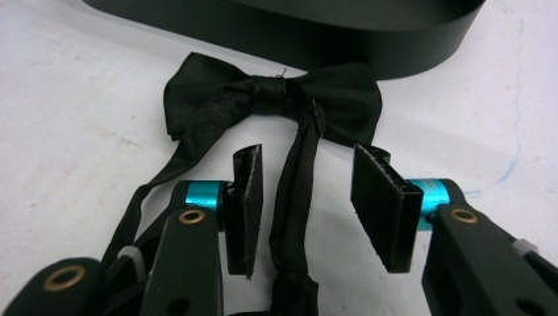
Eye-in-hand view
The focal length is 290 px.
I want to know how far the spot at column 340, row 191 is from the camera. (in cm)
11.8cm.

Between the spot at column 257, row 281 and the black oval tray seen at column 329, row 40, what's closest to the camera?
The spot at column 257, row 281.

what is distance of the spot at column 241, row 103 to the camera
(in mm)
129mm.

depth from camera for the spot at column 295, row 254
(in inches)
3.9in.

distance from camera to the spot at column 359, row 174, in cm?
9.0cm.

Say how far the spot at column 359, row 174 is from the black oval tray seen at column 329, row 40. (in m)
0.080m.

